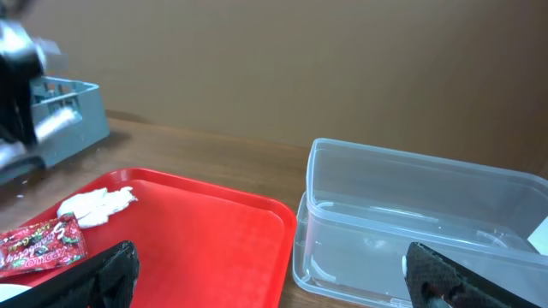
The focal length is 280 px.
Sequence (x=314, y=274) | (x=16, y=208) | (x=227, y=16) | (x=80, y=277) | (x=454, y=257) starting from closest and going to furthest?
(x=80, y=277) < (x=454, y=257) < (x=314, y=274) < (x=16, y=208) < (x=227, y=16)

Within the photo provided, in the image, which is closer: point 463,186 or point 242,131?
point 463,186

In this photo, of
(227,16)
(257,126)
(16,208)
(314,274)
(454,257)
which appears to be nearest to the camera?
(454,257)

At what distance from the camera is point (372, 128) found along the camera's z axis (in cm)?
57.4

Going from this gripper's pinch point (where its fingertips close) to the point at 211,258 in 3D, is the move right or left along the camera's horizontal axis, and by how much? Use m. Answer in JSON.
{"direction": "left", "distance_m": 0.068}

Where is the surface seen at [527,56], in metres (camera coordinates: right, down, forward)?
(0.435, -0.164, 0.469)

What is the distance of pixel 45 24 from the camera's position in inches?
23.06

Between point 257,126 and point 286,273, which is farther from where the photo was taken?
point 257,126

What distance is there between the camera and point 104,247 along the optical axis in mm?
312

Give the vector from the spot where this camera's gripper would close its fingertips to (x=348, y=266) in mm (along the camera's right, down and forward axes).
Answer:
(79, 81, 186)

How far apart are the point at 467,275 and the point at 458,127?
57.7 centimetres

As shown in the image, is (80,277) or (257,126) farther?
(257,126)

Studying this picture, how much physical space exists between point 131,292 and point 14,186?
44.2 centimetres

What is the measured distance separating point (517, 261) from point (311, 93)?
1.352ft

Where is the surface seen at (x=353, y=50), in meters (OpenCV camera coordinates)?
(0.151, -0.188, 0.511)

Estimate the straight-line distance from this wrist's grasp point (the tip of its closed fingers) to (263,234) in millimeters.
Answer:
274

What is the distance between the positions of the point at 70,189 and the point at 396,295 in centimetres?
44.7

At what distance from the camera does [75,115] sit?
48.4 centimetres

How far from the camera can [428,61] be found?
497 mm

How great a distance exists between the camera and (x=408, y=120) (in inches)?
21.76

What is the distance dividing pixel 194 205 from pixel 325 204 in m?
0.196

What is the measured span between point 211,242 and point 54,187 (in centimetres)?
25.8

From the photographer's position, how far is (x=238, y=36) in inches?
21.01

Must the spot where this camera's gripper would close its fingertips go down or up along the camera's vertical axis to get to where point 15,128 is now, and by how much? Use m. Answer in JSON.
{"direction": "up", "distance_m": 0.062}

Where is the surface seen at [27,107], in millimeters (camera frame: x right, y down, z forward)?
(-280, -52, 316)

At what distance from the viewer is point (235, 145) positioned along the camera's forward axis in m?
0.596

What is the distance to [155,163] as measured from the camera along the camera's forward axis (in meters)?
0.490
